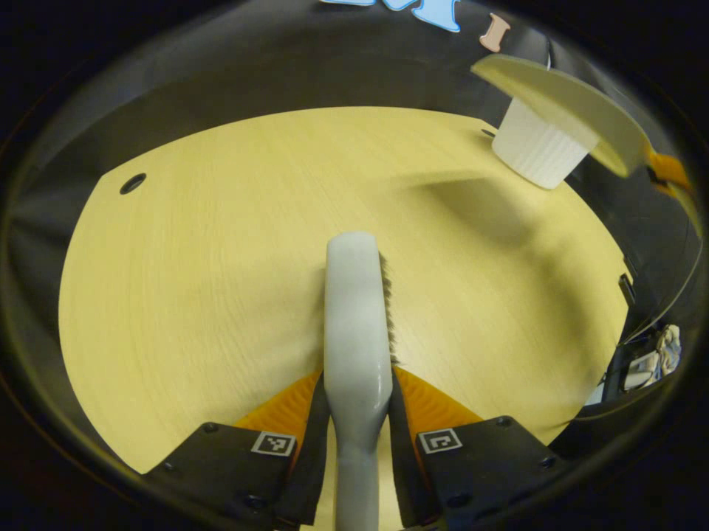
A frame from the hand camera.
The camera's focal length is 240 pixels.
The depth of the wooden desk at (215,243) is twenty-four centimetres.
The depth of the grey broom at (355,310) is fourteen centimetres.
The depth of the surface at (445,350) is twenty-one centimetres.
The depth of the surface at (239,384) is eighteen centimetres.
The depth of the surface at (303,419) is eight centimetres.
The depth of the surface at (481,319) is twenty-three centimetres.
